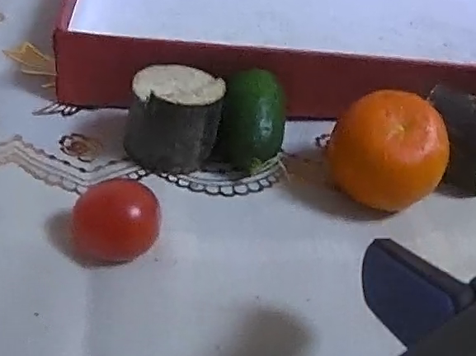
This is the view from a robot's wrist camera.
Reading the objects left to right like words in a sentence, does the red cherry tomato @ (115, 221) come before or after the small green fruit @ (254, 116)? before
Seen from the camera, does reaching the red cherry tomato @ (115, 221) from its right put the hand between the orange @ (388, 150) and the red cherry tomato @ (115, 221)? yes
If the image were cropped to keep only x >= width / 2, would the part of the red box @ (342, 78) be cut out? no
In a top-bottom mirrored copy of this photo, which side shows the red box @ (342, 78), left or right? right
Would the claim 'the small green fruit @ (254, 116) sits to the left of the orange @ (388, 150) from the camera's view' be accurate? yes
